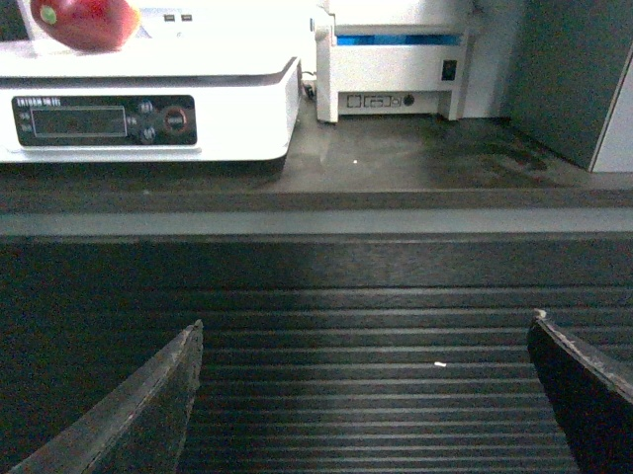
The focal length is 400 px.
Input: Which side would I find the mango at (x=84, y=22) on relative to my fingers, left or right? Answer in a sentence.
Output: The lateral correction needed for the mango at (x=84, y=22) is to the left.
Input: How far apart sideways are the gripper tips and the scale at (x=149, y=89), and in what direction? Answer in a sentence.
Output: Measured sideways from the fingers, the position of the scale at (x=149, y=89) is 13.3 cm to the left.
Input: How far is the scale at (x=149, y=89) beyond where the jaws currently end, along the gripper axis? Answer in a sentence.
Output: Looking down the gripper's axis, the fingertips are behind the scale at (x=149, y=89) by 21.8 cm.
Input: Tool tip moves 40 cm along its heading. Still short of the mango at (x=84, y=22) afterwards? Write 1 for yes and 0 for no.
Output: 0
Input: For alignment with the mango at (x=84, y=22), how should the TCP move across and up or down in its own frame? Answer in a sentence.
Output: In the end effector's frame, pointing the fingers straight at the mango at (x=84, y=22) calls for a shift of 19.5 cm to the left and 6.6 cm up.
